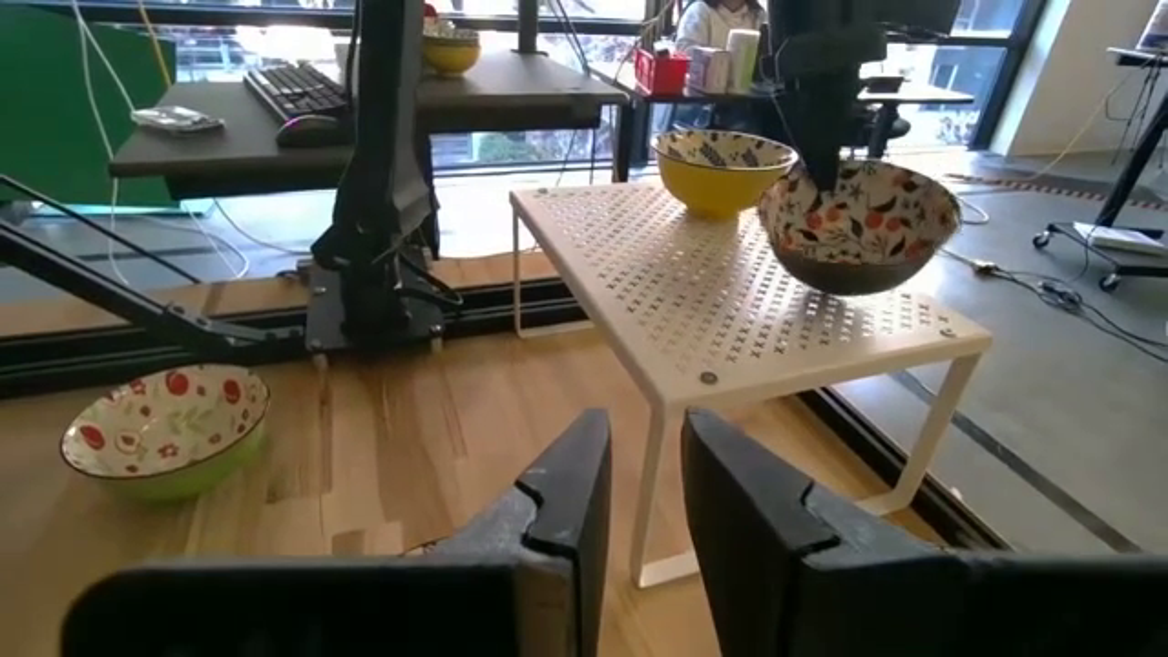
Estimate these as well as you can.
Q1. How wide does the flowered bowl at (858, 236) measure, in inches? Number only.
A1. 4.5

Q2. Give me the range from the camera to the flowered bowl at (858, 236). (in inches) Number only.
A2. 16.1

